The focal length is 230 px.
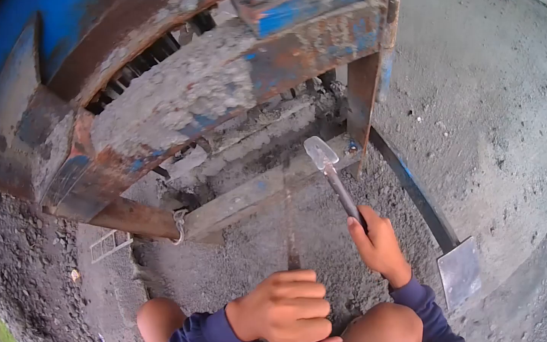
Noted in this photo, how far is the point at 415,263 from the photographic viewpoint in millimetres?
512

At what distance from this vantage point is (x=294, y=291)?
19.8cm

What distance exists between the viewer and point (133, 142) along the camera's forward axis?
180mm

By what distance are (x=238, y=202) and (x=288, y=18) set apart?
0.366 m

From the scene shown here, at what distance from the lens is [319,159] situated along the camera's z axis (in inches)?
12.34

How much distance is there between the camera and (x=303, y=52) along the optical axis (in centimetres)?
17.8

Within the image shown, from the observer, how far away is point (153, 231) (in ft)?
1.239

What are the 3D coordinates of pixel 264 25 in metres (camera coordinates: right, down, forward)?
(-0.009, -0.106, 0.146)

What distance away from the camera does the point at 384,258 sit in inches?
11.94

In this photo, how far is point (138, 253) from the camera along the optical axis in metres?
0.722

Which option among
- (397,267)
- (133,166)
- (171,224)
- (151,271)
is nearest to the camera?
(133,166)

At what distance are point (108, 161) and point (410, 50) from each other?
105.6cm

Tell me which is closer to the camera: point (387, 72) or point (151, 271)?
point (387, 72)

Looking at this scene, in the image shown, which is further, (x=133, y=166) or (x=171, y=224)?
(x=171, y=224)

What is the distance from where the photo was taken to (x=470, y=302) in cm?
41.7

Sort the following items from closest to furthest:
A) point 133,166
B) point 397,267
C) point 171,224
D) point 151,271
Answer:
1. point 133,166
2. point 397,267
3. point 171,224
4. point 151,271

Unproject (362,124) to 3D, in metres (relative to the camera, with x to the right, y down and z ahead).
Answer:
(0.147, -0.079, 0.362)

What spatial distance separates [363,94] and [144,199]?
0.916m

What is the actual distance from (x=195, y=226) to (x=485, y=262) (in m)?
0.822

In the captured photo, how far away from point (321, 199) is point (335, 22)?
52.7cm

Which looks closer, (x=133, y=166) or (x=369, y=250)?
(x=133, y=166)

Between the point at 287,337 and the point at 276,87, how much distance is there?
0.226 meters

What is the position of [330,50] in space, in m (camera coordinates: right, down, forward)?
(0.048, -0.109, 0.183)
